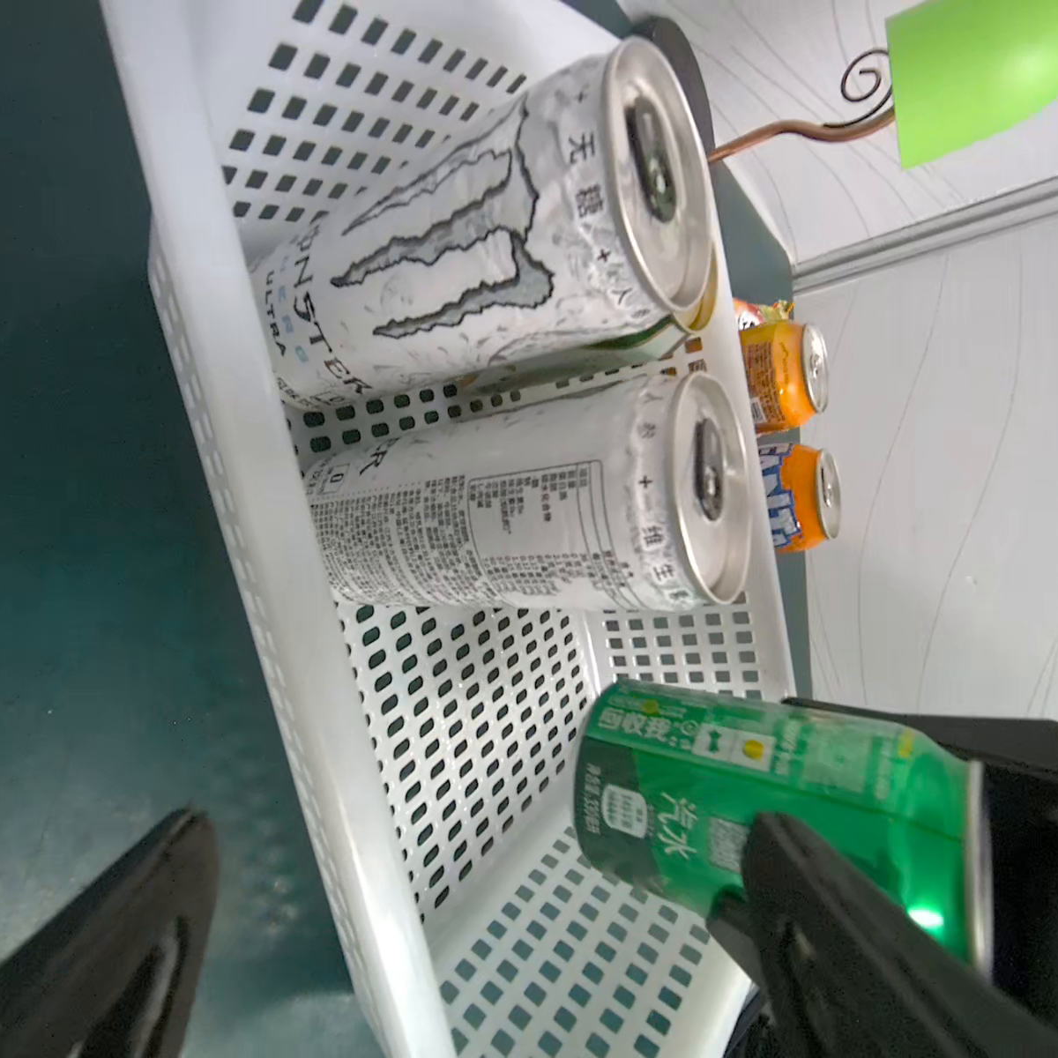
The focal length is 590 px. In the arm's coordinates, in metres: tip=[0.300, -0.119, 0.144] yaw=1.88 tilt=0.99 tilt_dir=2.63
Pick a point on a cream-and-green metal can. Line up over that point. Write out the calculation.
Cream-and-green metal can: pixel (689, 758)
Going straight down, the gripper lands at: (372, 804)
Error right in the picture ≈ 0.083 m
Error up in the picture ≈ -0.003 m
Picture right, in the arm's axes = (cos(yaw), sin(yaw)) = (cos(1.88), sin(1.88)) = (-0.304, 0.953)
Picture up, in the arm's axes = (-sin(yaw), cos(yaw)) = (-0.953, -0.304)
Move = error right × picture right + error up × picture up = 0.083 × (-0.304, 0.953) + (-0.003) × (-0.953, -0.304) = (-0.022, 0.080) m
Goal = tip + move = (0.300, -0.119) + (-0.022, 0.080) = (0.278, -0.039) m
Length of the move = √((-0.022)² + 0.080²) = 0.083 m
Already lined up (within 0.02 m)? 0.083 ≥ 0.02, so no
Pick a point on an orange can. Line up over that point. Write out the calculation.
Orange can: pixel (783, 346)
Going straight down, the gripper lands at: (372, 804)
Error right in the picture ≈ 0.293 m
Error up in the picture ≈ 0.174 m
Picture right, in the arm's axes = (cos(yaw), sin(yaw)) = (cos(1.88), sin(1.88)) = (-0.304, 0.953)
Picture up, in the arm's axes = (-sin(yaw), cos(yaw)) = (-0.953, -0.304)
Move = error right × picture right + error up × picture up = 0.293 × (-0.304, 0.953) + 0.174 × (-0.953, -0.304) = (-0.255, 0.226) m
Goal = tip + move = (0.300, -0.119) + (-0.255, 0.226) = (0.045, 0.107) m
Length of the move = √((-0.255)² + 0.226²) = 0.341 m
Already lined up (within 0.02 m)? 0.341 ≥ 0.02, so no
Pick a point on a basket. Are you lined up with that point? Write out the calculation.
Basket: pixel (506, 953)
Going straight down, the gripper lands at: (372, 804)
Error right in the picture ≈ 0.127 m
Error up in the picture ≈ -0.101 m
Picture right, in the arm's axes = (cos(yaw), sin(yaw)) = (cos(1.88), sin(1.88)) = (-0.304, 0.953)
Picture up, in the arm's axes = (-sin(yaw), cos(yaw)) = (-0.953, -0.304)
Move = error right × picture right + error up × picture up = 0.127 × (-0.304, 0.953) + (-0.101) × (-0.953, -0.304) = (0.058, 0.152) m
Goal = tip + move = (0.300, -0.119) + (0.058, 0.152) = (0.358, 0.033) m
Length of the move = √(0.058² + 0.152²) = 0.163 m
Lined up (within 0.02 m)? 0.163 ≥ 0.02, so no
